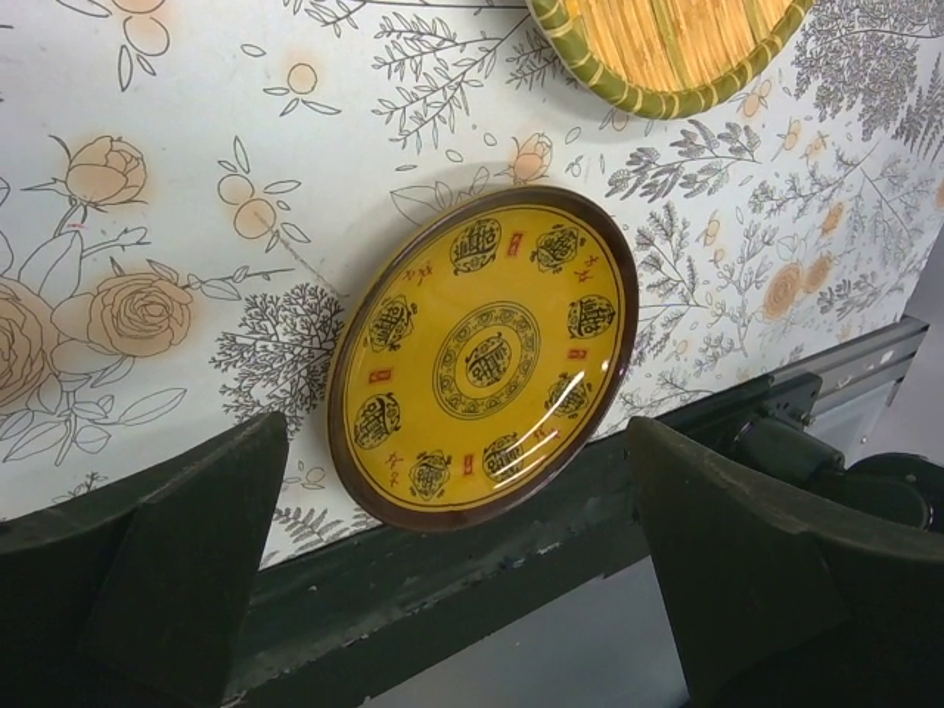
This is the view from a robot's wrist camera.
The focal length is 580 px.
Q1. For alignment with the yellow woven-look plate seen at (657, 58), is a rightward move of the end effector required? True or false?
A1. true

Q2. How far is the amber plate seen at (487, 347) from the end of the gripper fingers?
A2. 9.6 centimetres

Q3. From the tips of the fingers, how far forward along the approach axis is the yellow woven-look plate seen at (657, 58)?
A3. 13.6 centimetres

